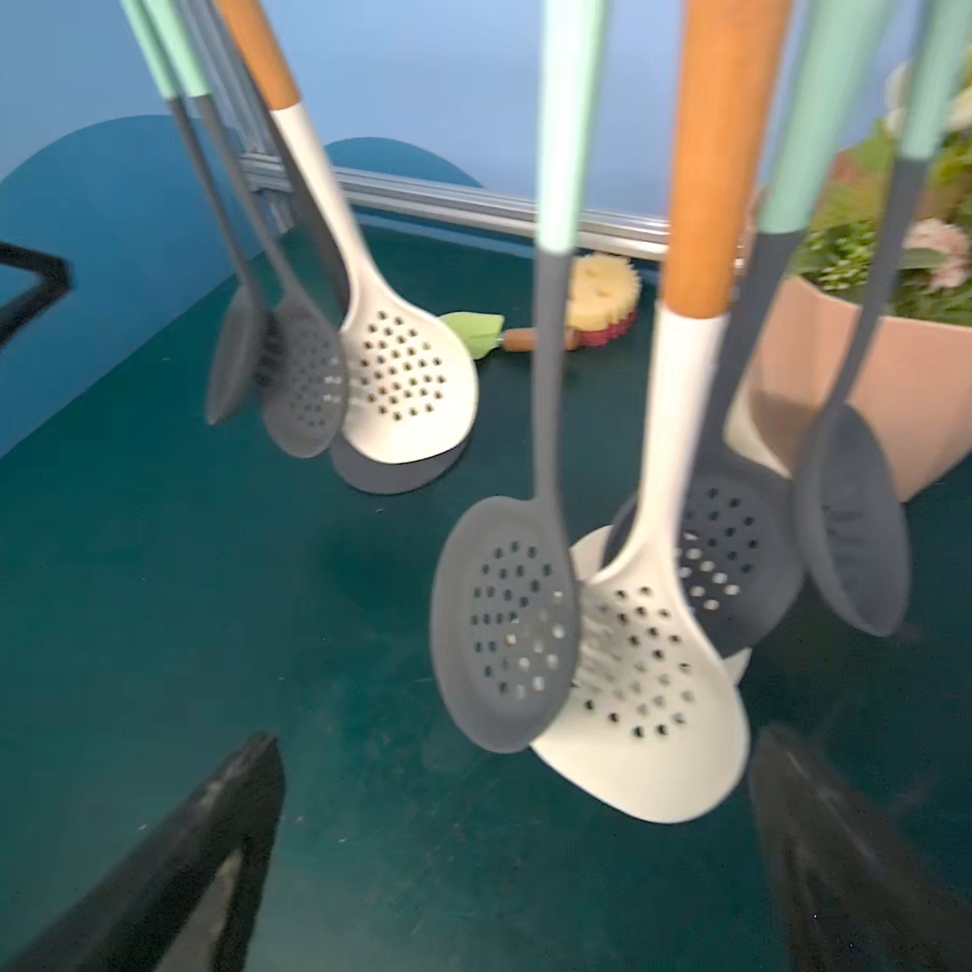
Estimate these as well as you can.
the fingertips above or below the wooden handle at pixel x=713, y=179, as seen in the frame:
below
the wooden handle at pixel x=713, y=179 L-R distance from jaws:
right 4 cm
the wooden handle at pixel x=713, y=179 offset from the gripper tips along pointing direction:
7 cm
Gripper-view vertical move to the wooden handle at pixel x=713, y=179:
up
